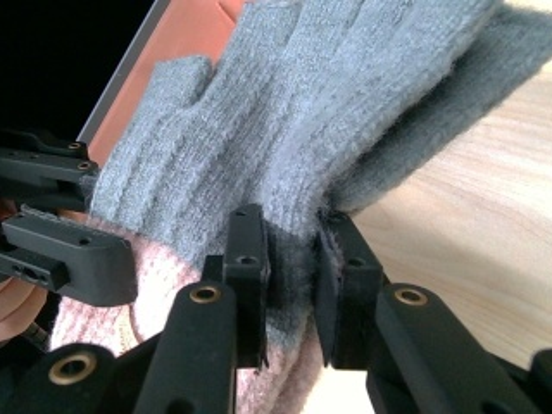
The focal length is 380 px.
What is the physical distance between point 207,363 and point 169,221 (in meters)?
0.063

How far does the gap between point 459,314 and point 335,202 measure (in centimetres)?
13.2

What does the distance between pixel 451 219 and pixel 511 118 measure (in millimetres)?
64

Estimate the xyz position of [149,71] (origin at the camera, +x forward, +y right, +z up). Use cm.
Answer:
(36.4, -12.7, 13.5)

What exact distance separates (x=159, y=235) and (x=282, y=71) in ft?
0.203

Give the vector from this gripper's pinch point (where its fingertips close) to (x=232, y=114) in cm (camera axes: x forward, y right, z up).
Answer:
(0.6, -1.4, 3.6)

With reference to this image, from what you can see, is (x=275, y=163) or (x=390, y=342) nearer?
(x=390, y=342)

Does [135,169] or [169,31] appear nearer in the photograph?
[135,169]

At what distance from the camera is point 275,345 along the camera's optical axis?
0.283 ft

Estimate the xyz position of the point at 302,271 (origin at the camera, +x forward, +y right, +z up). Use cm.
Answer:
(9.1, 0.6, -1.5)

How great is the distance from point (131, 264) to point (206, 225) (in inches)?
1.07

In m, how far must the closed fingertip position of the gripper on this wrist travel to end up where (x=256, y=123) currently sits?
0.033

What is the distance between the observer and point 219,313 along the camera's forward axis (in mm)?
61

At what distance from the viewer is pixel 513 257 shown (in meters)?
0.188

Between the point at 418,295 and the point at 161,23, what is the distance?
0.371 metres

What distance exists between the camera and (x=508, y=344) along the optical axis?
0.579 feet

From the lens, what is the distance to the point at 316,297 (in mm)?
88

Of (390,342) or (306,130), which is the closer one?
(390,342)

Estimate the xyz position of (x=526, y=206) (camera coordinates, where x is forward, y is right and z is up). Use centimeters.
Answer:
(19.2, 12.2, 0.0)

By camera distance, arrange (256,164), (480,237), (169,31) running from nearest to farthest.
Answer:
1. (256,164)
2. (480,237)
3. (169,31)

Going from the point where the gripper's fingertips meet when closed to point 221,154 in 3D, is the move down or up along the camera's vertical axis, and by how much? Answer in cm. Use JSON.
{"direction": "up", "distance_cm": 2.2}

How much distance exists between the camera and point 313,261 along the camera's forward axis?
0.091 metres

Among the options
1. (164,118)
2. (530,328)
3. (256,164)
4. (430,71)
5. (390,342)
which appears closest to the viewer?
(390,342)

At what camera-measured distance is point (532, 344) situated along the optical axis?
17.2cm

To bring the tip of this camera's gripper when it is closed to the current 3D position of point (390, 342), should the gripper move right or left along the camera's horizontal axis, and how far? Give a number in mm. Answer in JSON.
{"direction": "right", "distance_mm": 18}

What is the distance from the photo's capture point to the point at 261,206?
0.324 ft

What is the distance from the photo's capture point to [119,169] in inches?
4.74
